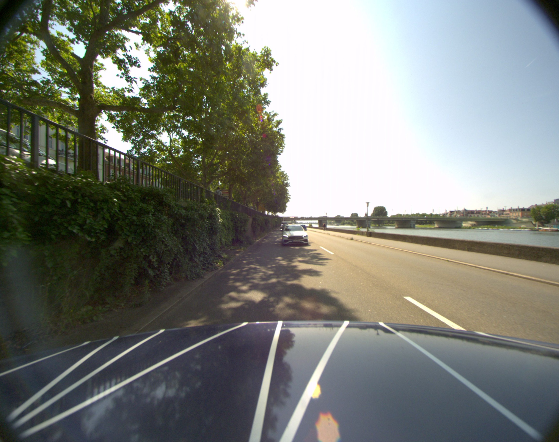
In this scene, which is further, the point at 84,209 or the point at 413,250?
the point at 413,250

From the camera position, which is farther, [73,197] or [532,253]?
[532,253]

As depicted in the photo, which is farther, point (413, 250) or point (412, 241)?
point (412, 241)

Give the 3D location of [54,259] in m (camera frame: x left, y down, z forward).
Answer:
(3.34, 0.53, 2.90)

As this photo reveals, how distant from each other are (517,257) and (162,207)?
13292 mm

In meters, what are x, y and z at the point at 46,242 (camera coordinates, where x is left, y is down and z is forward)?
(2.93, 0.24, 2.46)

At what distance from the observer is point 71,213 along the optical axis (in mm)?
2898

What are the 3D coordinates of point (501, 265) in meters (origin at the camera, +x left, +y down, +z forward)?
(-8.64, 1.64, 7.67)

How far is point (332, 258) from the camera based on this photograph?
915cm

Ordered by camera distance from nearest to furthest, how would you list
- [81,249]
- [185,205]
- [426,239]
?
[81,249]
[185,205]
[426,239]

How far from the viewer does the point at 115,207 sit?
3.34 m

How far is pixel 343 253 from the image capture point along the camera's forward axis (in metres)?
10.7

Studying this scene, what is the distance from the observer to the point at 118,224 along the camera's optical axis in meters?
3.60

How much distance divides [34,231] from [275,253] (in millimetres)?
9144

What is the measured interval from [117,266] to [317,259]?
708cm

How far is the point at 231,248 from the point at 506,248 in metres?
13.5

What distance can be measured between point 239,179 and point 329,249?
29.4ft

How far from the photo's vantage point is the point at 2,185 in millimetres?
2024

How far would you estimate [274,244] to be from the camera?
15862 millimetres

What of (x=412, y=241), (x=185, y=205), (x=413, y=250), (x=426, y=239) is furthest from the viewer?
(x=412, y=241)

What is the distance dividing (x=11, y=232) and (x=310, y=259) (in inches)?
323

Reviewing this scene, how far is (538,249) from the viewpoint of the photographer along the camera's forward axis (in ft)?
25.5

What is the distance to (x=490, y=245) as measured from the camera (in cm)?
933
